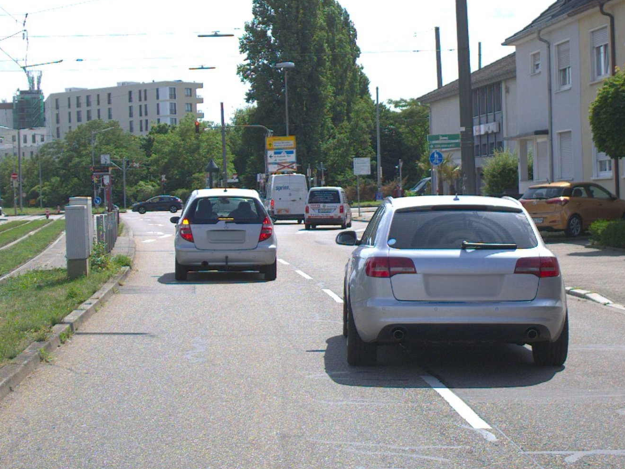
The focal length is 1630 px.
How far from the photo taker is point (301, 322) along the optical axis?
18516 millimetres

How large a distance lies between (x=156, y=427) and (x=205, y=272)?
18458 millimetres

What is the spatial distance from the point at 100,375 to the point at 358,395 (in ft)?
7.81

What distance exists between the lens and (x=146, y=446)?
31.9 feet

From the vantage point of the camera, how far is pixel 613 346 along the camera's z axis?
15898mm

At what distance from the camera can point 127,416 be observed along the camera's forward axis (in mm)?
10873

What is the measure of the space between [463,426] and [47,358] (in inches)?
173

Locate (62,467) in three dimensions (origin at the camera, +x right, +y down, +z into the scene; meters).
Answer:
(-1.39, 1.28, 8.99)

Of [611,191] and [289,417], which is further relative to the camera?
[611,191]

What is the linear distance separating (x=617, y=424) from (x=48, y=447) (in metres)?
3.75

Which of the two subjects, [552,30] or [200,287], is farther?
[552,30]

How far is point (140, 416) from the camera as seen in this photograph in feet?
35.9

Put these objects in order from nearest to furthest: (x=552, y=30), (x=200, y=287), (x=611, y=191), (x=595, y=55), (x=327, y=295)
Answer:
(x=327, y=295) → (x=200, y=287) → (x=611, y=191) → (x=595, y=55) → (x=552, y=30)

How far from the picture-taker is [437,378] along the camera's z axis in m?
13.3

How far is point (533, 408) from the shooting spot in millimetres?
11520

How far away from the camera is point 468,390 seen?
1244 centimetres

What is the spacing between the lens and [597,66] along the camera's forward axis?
50.9 metres

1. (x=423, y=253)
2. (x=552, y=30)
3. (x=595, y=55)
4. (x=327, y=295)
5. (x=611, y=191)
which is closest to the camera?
(x=423, y=253)

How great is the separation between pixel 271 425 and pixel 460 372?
332 centimetres

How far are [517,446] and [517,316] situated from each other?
2.89 m

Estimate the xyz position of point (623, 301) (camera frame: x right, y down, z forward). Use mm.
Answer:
(4102, 880, 21599)

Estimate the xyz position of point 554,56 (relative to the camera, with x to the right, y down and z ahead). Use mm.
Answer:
(8341, -6067, 56238)

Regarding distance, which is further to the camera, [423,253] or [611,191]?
[611,191]
